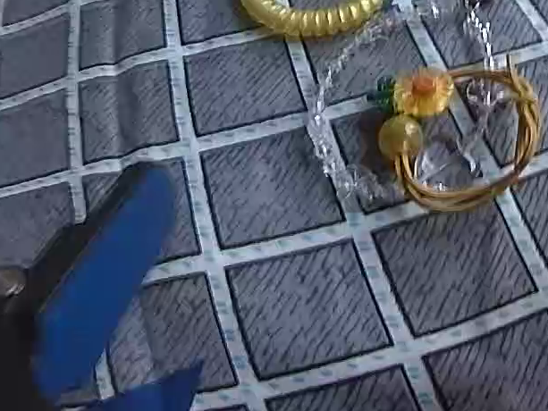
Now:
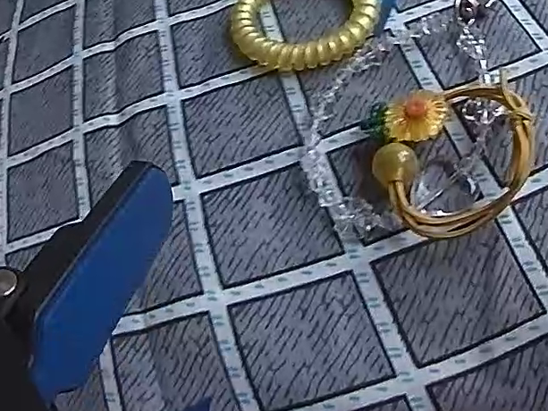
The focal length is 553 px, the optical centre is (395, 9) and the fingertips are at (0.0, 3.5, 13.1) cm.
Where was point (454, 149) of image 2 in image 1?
[456, 128]
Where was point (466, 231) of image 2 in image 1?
[466, 207]
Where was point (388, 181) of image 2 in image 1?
[394, 153]
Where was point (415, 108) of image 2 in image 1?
[424, 84]
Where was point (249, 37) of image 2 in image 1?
out of view
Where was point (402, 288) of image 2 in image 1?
[401, 259]
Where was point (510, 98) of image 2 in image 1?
[517, 82]
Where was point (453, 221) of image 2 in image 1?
[455, 196]
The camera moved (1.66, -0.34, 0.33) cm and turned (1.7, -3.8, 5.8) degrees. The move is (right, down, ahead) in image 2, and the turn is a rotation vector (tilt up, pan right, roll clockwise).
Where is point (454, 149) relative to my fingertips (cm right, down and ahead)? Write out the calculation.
Same point in image 1: (456, 128)
Lens distortion: small
Corrected for the turn = (456, 128) rotated by (-1.7, 3.8, -5.8) degrees = (507, 138)
Parallax in x = 507 − 454 = 53 px
Pixels from centre = 507 − 395 = 112 px
Depth = (focal length × move right − pixels from centre × move ahead) / parallax = (553 × 1.66 − 112 × 0.33) / 53 = (917.98 − 36.96) / 53 = 881.02 / 53 = 16.6 cm
Right of the camera = (x − centre x) × depth / focal length = (454 − 395) × 16.6 / 553 = 1.8 cm
Down from the camera = (y − centre y) × depth / focal length = (149 − 9) × 16.6 / 553 = 4.2 cm
Offset = (right, down, depth) − fingertips = (1.8, 4.2, 16.6) − (0.0, 3.5, 13.1) = (1.8, 0.7, 3.5) cm
Between the fingers? no
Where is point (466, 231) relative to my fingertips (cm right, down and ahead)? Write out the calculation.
Same point in image 1: (466, 207)
Lens distortion: significant, but it mostly cancels in the depth
Corrected for the turn = (466, 207) rotated by (-1.7, 3.8, -5.8) degrees = (526, 218)
Parallax in x = 526 − 466 = 60 px
Pixels from centre = 526 − 395 = 131 px
Depth = (focal length × move right − pixels from centre × move ahead) / parallax = (553 × 1.66 − 131 × 0.33) / 60 = (917.98 − 43.23) / 60 = 874.75 / 60 = 14.6 cm
Right of the camera ≈ 2.0 cm
Down from the camera ≈ 6.3 cm
Offset = (right, down, depth) − fingertips = (2.0, 6.3, 14.6) − (0.0, 3.5, 13.1) = (2.0, 2.8, 1.5) cm
Between the fingers? no
